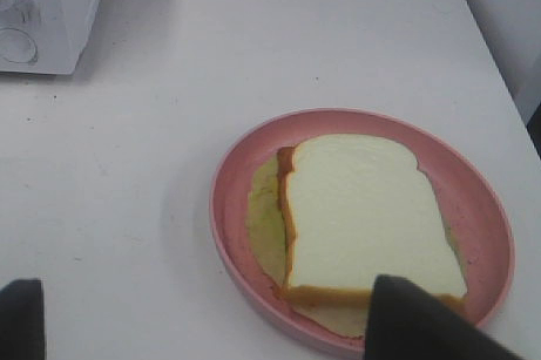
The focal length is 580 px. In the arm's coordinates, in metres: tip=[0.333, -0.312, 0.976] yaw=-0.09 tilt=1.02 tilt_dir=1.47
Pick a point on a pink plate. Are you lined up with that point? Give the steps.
Pink plate: pixel (236, 243)
Where the gripper would land if it went straight down: below the picture
Offset right in the picture ≈ 0.035 m
Offset up in the picture ≈ 0.158 m
Picture right, in the arm's axes = (cos(yaw), sin(yaw)) = (cos(-0.09), sin(-0.09)) = (0.996, -0.090)
Picture up, in the arm's axes = (-sin(yaw), cos(yaw)) = (0.090, 0.996)
Move = offset right · picture right + offset up · picture up = 0.035 · (0.996, -0.090) + 0.158 · (0.090, 0.996) = (0.049, 0.154) m
Goal = tip + move = (0.333, -0.312) + (0.049, 0.154) = (0.382, -0.158) m
Length of the move = √(0.049² + 0.154²) = 0.162 m
Lined up (within 0.02 m)? 0.162 ≥ 0.02, so no
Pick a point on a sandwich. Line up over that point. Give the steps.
Sandwich: pixel (359, 216)
Where the gripper would land if it went straight down: below the picture
Offset right in the picture ≈ 0.111 m
Offset up in the picture ≈ 0.159 m
Picture right, in the arm's axes = (cos(yaw), sin(yaw)) = (cos(-0.09), sin(-0.09)) = (0.996, -0.090)
Picture up, in the arm's axes = (-sin(yaw), cos(yaw)) = (0.090, 0.996)
Move = offset right · picture right + offset up · picture up = 0.111 · (0.996, -0.090) + 0.159 · (0.090, 0.996) = (0.125, 0.148) m
Goal = tip + move = (0.333, -0.312) + (0.125, 0.148) = (0.458, -0.164) m
Length of the move = √(0.125² + 0.148²) = 0.194 m
Lined up already (within 0.02 m)? 0.194 ≥ 0.02, so no
